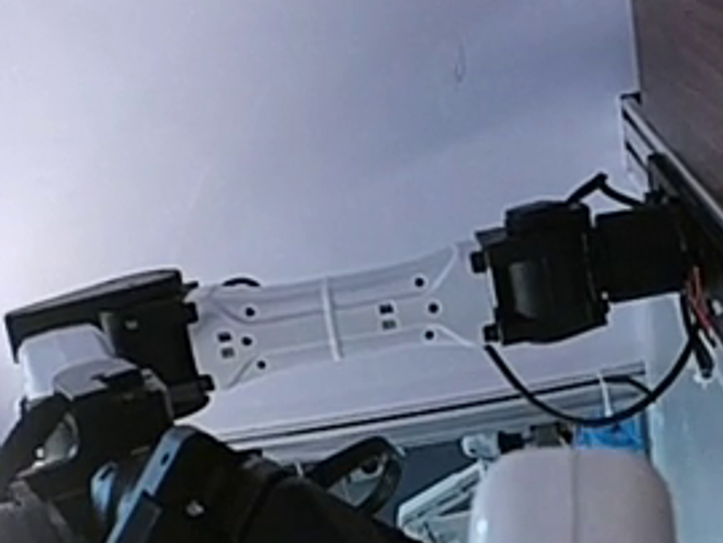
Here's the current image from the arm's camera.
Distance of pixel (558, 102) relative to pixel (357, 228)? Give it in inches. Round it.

That's roughly 8 inches.

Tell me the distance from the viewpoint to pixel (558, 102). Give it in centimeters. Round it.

Somewhere near 75 centimeters.

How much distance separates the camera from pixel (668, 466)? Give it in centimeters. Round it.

Depth: 84 centimeters.

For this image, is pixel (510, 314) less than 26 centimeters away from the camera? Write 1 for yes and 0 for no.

0

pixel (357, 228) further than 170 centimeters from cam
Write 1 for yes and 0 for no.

0

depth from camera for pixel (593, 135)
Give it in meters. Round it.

That's 0.76 meters.

